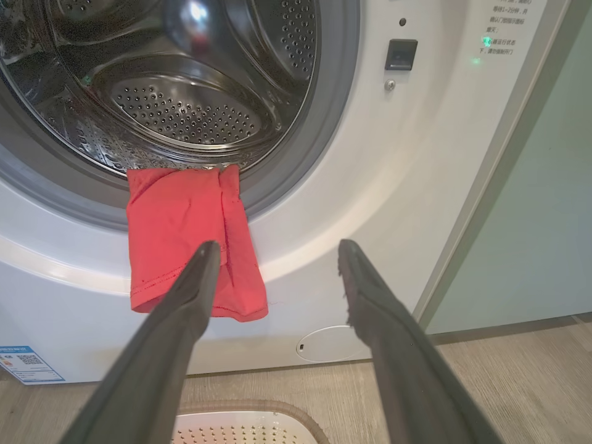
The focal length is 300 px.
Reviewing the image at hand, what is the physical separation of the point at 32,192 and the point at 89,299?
0.139 metres

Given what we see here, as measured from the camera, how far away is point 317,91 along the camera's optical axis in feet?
0.786

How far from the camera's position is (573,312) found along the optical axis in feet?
1.757

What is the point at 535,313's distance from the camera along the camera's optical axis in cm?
50.9

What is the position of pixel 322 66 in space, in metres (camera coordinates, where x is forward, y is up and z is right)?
(0.228, 0.118, 0.020)

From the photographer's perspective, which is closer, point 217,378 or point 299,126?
point 299,126

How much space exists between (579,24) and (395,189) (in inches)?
7.32

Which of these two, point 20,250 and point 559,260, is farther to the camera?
point 559,260

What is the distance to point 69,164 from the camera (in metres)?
0.298

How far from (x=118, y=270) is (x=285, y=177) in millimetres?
217

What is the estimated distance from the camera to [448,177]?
290mm

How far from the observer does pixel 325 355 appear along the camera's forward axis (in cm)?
49.2

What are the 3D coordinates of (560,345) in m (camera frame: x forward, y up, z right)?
(0.587, -0.240, 0.514)

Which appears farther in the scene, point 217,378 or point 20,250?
point 217,378

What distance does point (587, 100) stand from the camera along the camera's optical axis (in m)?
0.263

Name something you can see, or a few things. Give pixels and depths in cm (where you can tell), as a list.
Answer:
- steel drum [172,92]
- grey seal [326,122]: 25.9 cm

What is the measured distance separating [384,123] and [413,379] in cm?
24.1

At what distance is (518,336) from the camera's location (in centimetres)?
60.2
